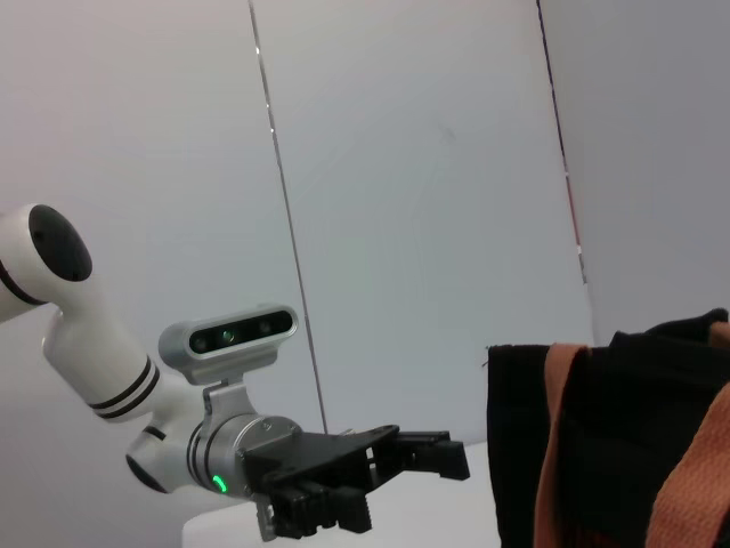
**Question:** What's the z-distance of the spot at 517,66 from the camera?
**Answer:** 923 millimeters

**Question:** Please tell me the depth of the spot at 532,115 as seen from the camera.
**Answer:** 933 millimeters

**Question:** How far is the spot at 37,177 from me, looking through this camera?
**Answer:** 795 millimeters

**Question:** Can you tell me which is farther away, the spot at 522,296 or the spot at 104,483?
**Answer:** the spot at 522,296

